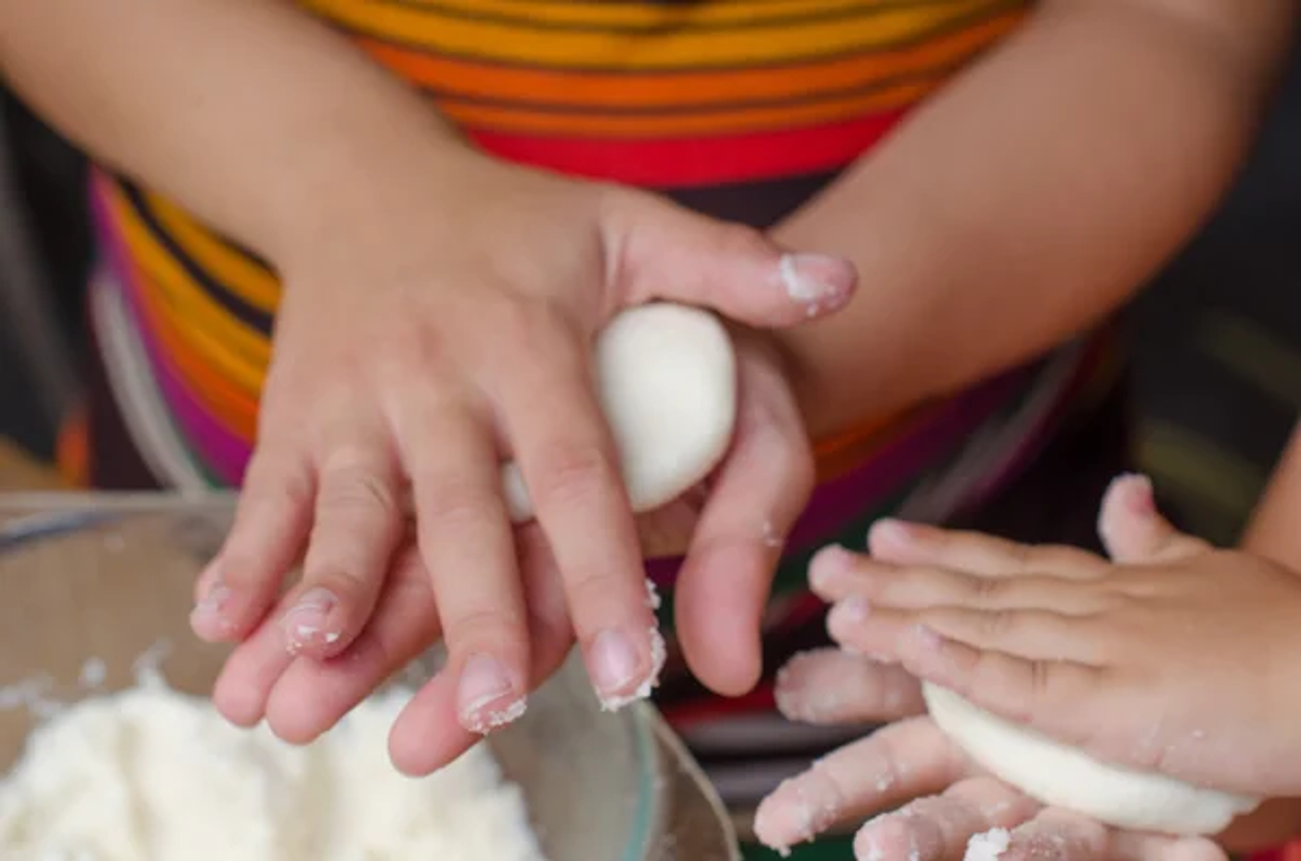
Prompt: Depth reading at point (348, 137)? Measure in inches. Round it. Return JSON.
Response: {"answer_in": 22}

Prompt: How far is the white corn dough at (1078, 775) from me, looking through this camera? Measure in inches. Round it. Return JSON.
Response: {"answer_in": 19}

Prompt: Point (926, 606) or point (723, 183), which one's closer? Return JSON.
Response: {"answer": "point (926, 606)"}

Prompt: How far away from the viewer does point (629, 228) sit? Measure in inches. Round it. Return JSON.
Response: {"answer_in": 21}

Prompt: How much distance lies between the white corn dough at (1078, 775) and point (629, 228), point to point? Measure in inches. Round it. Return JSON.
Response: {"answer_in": 6}

